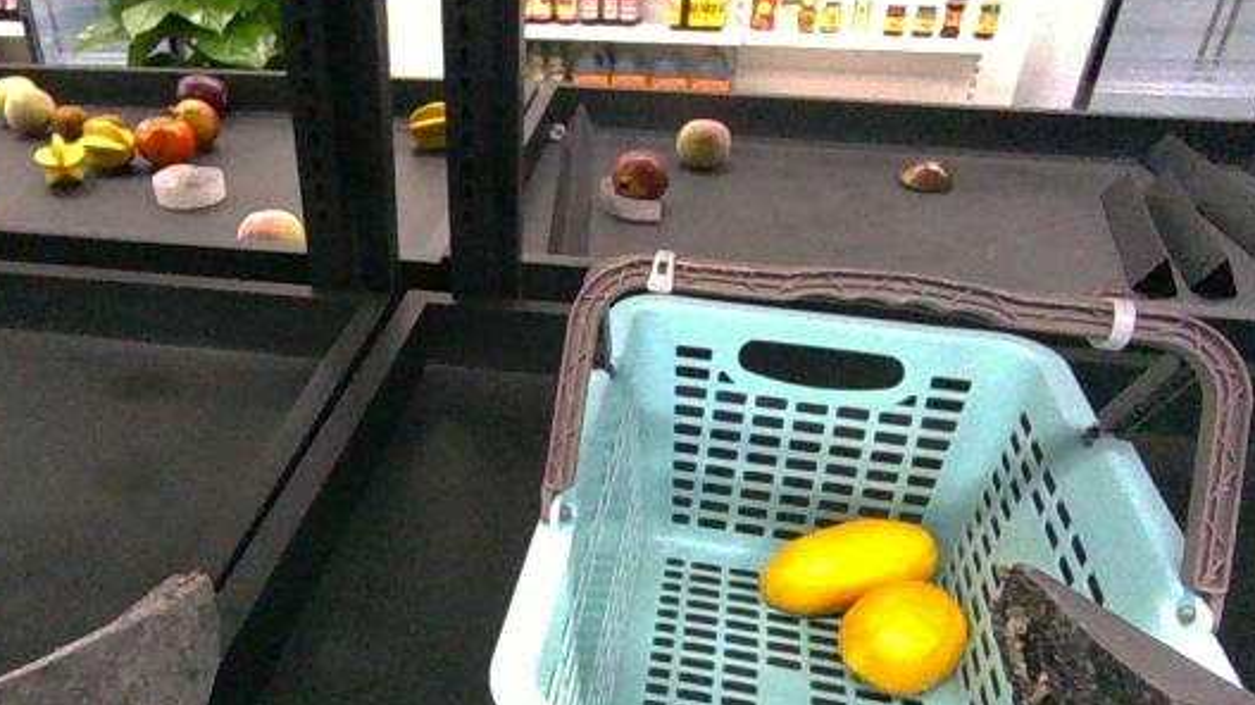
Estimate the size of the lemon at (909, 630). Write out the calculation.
True span: about 7.5 cm
Opposite edges: (862, 678), (946, 594)
Span in the image = sqrt((946 - 862)^2 + (678 - 594)^2) = 119 px
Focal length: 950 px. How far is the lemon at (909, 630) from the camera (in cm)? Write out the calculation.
Depth = focal length * true span / span in the image = 950 * 7.5 / 119 = 59.9 cm
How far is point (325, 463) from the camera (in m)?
0.723
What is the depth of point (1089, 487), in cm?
49.3
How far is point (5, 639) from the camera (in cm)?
64.3
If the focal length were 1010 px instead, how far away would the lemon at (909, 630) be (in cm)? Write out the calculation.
Depth = focal length * true span / span in the image = 1010 * 7.5 / 119 = 63.7 cm
